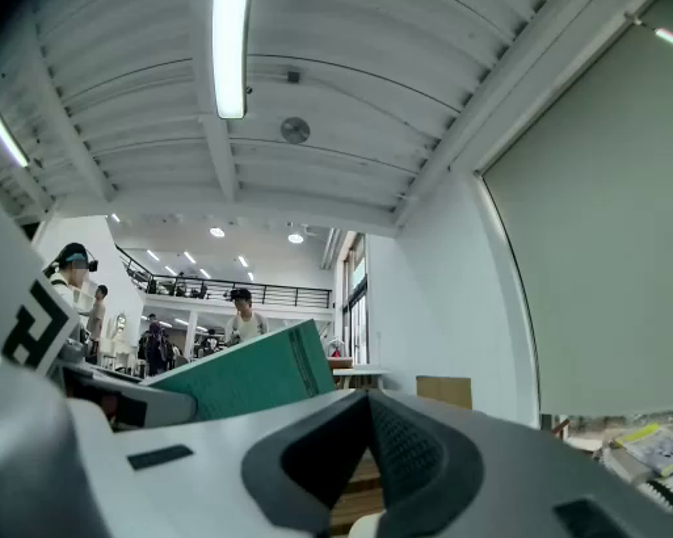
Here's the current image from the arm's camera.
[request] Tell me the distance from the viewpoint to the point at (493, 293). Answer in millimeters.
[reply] approximately 941 millimeters
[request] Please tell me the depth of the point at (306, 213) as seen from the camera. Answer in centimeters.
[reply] approximately 216.2 centimeters
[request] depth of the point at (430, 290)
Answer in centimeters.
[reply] approximately 162.1 centimeters
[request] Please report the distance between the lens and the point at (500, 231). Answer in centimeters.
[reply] approximately 110.5 centimeters
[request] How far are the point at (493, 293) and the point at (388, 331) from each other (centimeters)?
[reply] approximately 159.3 centimeters
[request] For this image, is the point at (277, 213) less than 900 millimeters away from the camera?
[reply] no
